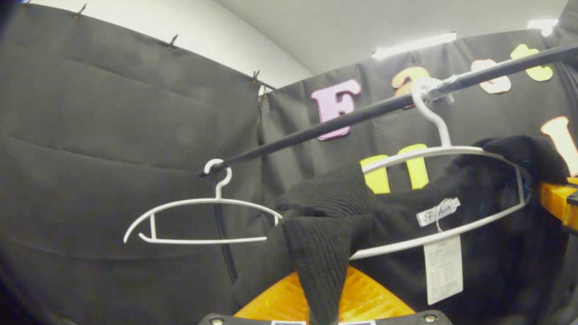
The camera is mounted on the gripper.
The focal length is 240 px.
Along the camera's viewing axis, point [282, 3] is 1941 mm out.
From where the picture was taken, the black rail near [404, 99] is about 254 mm away.
The estimated depth of point [464, 53] from the camera is 848 mm.
Comparing point [263, 142] and point [172, 156], the smaller distance from the camera belongs to point [172, 156].
Looking at point [310, 242] and point [198, 256], what sits nearer the lens is point [310, 242].
The distance from the camera to point [148, 59] is 891 mm.
